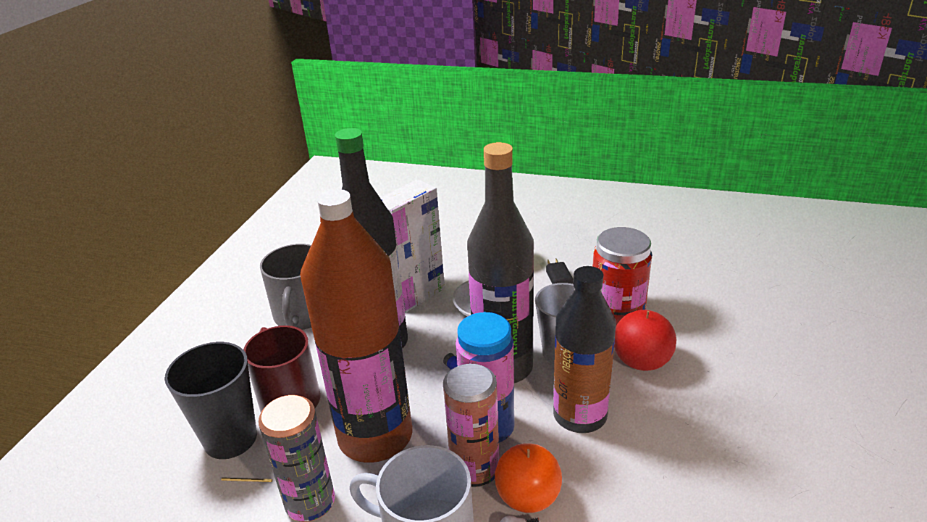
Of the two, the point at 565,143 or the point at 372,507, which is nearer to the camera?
the point at 372,507

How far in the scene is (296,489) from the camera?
68.5 centimetres

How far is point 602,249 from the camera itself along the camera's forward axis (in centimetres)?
89.5

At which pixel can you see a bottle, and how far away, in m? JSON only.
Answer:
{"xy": [584, 354], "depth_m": 0.731}

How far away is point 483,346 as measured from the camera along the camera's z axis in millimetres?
706

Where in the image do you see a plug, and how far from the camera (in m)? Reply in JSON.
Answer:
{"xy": [558, 272], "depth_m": 1.027}

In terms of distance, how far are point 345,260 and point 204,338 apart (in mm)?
425

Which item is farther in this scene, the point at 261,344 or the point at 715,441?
the point at 261,344

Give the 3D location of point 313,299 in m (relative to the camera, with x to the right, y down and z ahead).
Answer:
(-0.141, 0.037, 0.662)

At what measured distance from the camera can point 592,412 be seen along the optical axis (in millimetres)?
780

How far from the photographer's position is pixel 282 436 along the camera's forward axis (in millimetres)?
643

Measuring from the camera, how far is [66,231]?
2665 millimetres

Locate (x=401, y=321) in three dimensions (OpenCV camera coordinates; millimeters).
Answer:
(-81, 79, 914)

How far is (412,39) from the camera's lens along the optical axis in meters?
3.654

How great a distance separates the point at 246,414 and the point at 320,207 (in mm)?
283

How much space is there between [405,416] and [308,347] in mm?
143

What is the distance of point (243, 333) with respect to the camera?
97.8cm

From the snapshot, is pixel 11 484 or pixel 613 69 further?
pixel 613 69

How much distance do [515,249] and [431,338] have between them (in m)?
0.240
